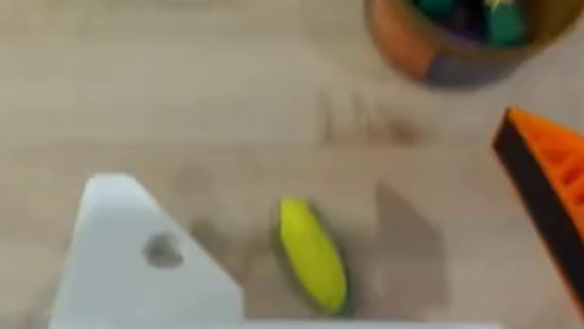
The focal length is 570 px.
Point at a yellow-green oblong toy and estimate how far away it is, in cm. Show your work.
Position in the image: (309, 251)
Edges: (289, 267), (335, 246)
Span in pixels = sqrt((335 - 289)**2 + (267 - 246)**2) = 51 px
Physical span ~ 3.6 cm
Depth = focal length * physical span / span in pixels = 570 * 3.6 / 51 = 40.2 cm
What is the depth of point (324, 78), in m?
0.48
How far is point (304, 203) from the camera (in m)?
0.44
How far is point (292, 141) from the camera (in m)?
0.46
